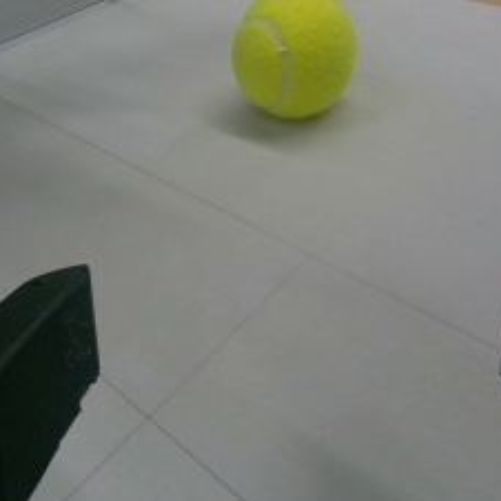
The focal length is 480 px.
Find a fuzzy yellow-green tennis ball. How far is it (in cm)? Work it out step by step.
Location: (295, 38)
Edges: (233, 58), (353, 58)
Size in the image = 353 - 233 = 120 px
Actual size ≈ 6.2 cm
Distance = focal length · actual size / size in the image = 480 · 6.2 / 120 = 24.8 cm
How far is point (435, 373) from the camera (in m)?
0.163
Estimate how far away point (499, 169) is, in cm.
23.4
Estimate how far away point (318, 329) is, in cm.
18.0
